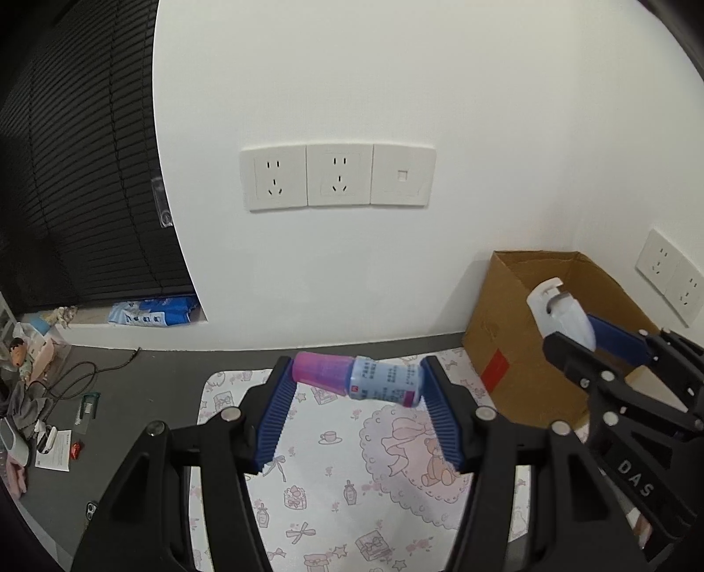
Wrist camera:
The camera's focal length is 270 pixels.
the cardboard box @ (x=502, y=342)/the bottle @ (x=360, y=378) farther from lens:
the cardboard box
